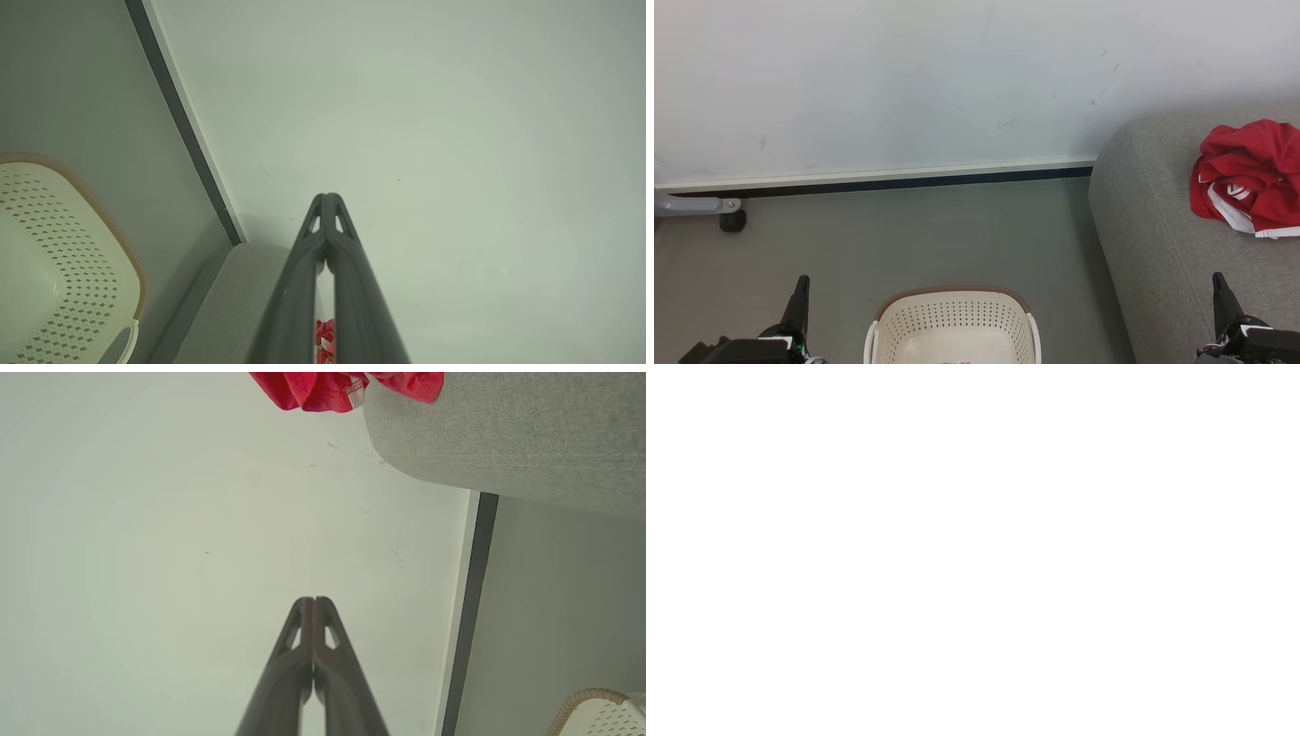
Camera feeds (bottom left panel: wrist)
<question>Measure how far the surface at (x=276, y=386) and the seat at (x=568, y=417) are from each other. No need to be exact.</question>
<answer>around 7 in</answer>
<question>Which of the seat at (x=568, y=417) and the surface at (x=285, y=598) is the camera farther from?</question>
<answer>the surface at (x=285, y=598)</answer>
<question>How far is the surface at (x=202, y=511) from me, looking through this camera? No need to be exact.</question>
<answer>around 24 in</answer>
